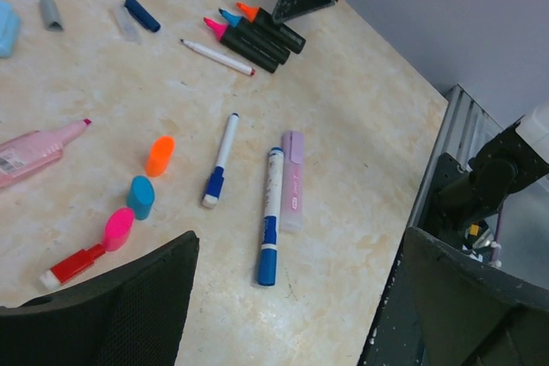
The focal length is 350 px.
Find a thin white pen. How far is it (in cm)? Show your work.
Position in the image: (199, 48)
Endpoints: (180, 40), (254, 73)
Span in the image = √((254 - 180)² + (73 - 40)²) = 81 px
Physical span ≈ 8.7 cm
Distance from the camera = focal length · physical span / span in the image = 350 · 8.7 / 81 = 37.6 cm
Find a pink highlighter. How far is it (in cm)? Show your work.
Position in the image: (16, 159)
Endpoints: (14, 139), (30, 175)
Span in the image = √((30 - 14)² + (175 - 139)²) = 39 px
Physical span ≈ 2.9 cm
Distance from the camera = focal length · physical span / span in the image = 350 · 2.9 / 39 = 26.0 cm
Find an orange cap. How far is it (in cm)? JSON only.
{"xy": [164, 144], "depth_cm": 28.6}
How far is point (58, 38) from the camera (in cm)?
30.9
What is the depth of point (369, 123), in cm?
48.6
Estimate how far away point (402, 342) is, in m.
0.358
